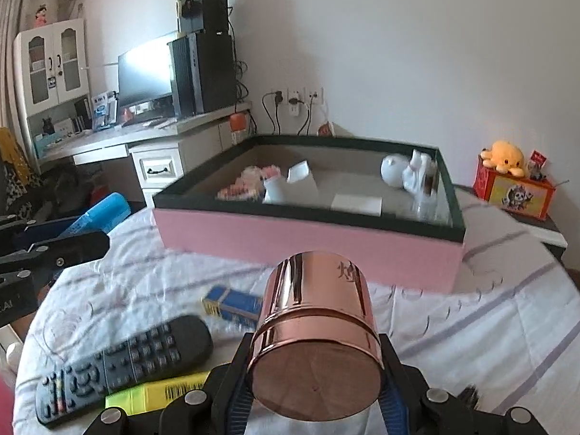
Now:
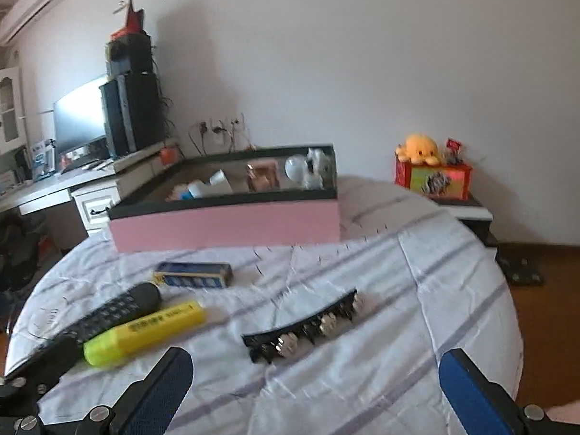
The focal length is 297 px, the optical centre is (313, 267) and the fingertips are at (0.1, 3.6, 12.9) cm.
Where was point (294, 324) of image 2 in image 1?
out of view
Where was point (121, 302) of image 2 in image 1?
[158, 341]
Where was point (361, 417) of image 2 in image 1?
out of view
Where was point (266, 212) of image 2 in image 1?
[367, 240]
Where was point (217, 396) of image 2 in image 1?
out of view
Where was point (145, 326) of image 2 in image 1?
[188, 394]
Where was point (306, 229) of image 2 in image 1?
[413, 270]
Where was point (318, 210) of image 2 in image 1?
[433, 251]
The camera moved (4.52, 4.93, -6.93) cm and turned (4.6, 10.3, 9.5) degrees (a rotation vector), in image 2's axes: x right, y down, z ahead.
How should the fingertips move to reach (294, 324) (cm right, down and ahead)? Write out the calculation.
In image 1: out of view, so can't triangulate
Estimated depth ≈ 19.2 cm
Right of the camera = (x - centre x) × depth / focal length = (294 - 313) × 19.2 / 297 = -1.2 cm
Down from the camera = (y - centre y) × depth / focal length = (324 - 267) × 19.2 / 297 = 3.7 cm
Offset = (right, down, depth) - fingertips = (-1.2, 3.7, 19.2) - (0.1, 3.6, 12.9) = (-1.3, 0.1, 6.3) cm
Would closing now pinch that exact spot? no
